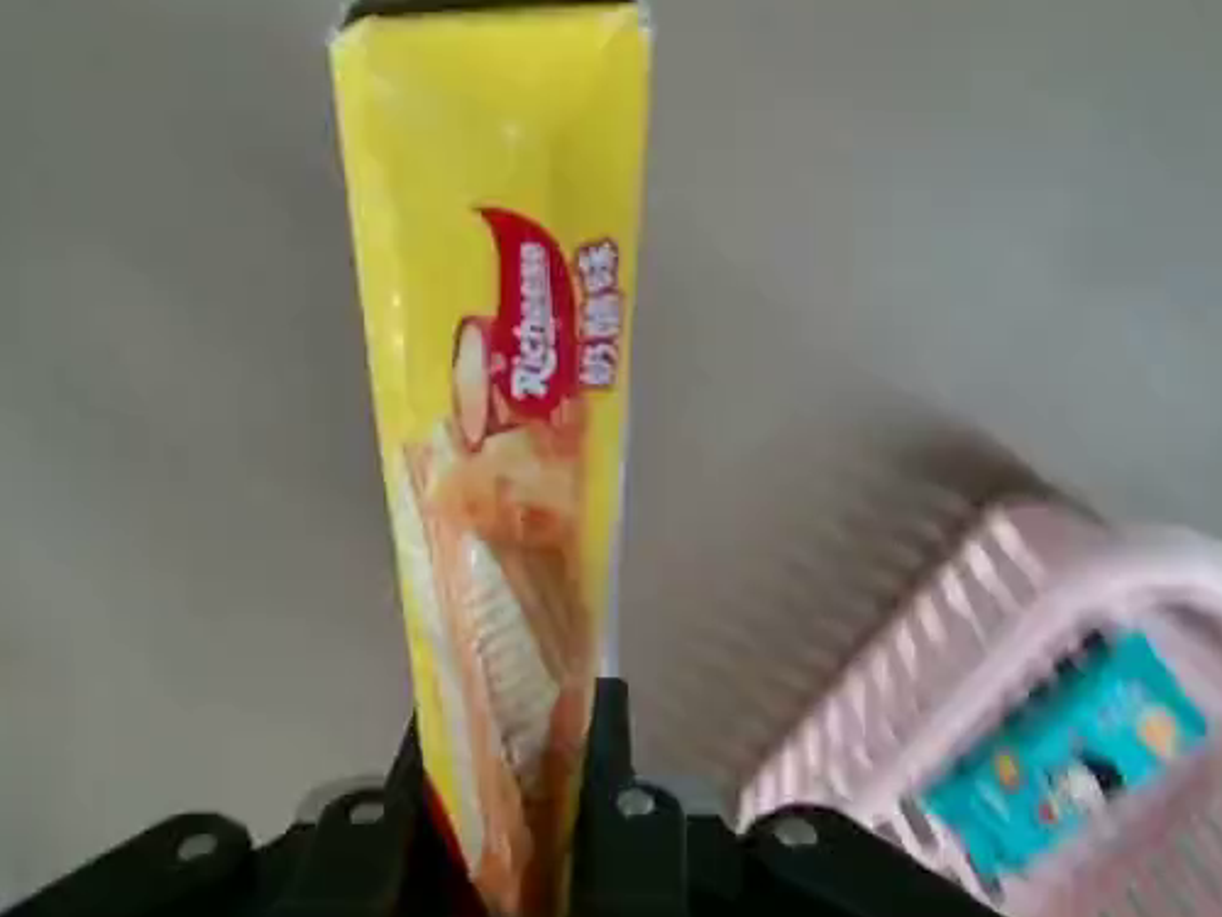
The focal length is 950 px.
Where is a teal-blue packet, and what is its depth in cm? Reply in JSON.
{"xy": [1113, 720], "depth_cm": 42.4}
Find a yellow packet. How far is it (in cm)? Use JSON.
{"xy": [490, 67], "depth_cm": 9.5}
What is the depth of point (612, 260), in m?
0.10
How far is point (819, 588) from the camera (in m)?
0.47
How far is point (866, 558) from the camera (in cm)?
46.4
